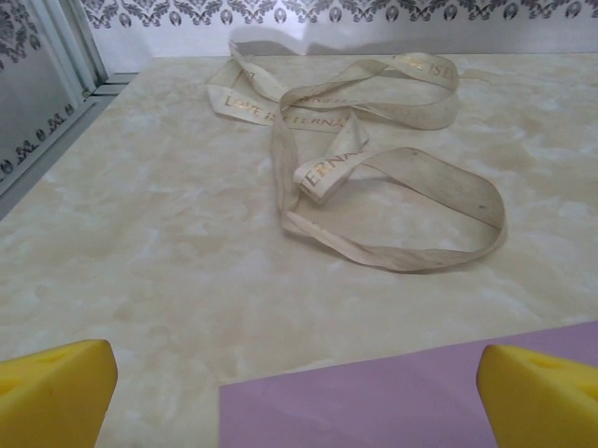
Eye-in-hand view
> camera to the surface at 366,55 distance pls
16.5 inches
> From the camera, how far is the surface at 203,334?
7.2 inches
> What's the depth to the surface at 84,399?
3.3 inches
